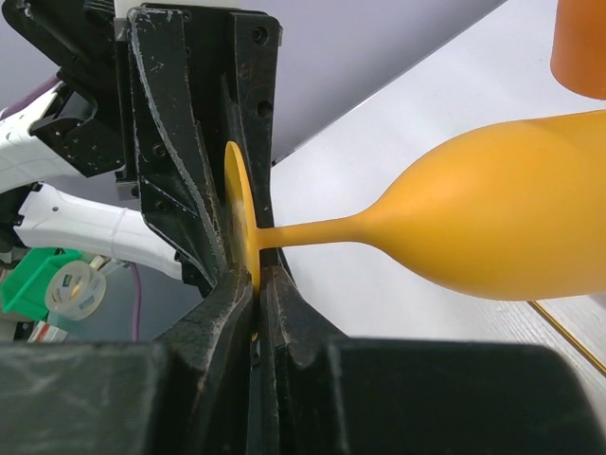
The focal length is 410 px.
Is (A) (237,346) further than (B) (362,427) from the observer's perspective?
Yes

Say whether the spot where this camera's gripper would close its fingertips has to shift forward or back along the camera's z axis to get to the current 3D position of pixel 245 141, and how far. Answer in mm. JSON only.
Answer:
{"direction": "forward", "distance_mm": 27}

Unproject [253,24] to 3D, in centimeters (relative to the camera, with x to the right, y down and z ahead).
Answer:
(-2.2, -9.0, 17.8)

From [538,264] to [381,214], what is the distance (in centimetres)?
5.8

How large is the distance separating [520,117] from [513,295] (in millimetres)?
431

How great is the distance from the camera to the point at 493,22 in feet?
2.089

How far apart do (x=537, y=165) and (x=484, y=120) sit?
1.419 ft

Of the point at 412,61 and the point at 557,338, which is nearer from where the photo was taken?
the point at 557,338

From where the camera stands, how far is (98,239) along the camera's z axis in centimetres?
43.5

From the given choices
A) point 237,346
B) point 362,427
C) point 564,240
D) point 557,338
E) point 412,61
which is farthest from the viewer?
point 412,61

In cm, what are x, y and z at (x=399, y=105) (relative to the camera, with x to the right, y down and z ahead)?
(14.5, -18.7, 64.1)

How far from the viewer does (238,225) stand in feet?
0.526

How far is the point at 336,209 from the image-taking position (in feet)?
1.940

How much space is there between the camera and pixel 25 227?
16.68 inches

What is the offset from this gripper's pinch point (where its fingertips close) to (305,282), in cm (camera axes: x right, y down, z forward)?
(1.9, 5.6, 39.9)

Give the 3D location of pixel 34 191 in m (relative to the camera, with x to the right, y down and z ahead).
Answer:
(-0.307, -0.042, 0.437)

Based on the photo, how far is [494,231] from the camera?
0.152 meters

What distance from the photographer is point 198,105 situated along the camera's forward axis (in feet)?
0.626

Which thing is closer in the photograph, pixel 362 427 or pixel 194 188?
pixel 362 427

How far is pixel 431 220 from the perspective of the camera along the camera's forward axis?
0.157 metres

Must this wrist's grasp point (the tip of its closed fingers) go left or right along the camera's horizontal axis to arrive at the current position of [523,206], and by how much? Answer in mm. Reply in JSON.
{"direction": "right", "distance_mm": 94}

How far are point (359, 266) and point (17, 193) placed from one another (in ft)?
1.334

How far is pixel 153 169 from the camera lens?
0.633ft

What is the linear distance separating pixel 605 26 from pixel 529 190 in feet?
0.529

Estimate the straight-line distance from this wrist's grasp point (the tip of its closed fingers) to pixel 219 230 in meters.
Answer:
0.030

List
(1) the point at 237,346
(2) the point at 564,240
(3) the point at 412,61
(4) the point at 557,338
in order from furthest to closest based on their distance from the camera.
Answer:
(3) the point at 412,61 > (4) the point at 557,338 > (2) the point at 564,240 > (1) the point at 237,346

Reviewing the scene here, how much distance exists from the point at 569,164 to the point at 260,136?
0.118m
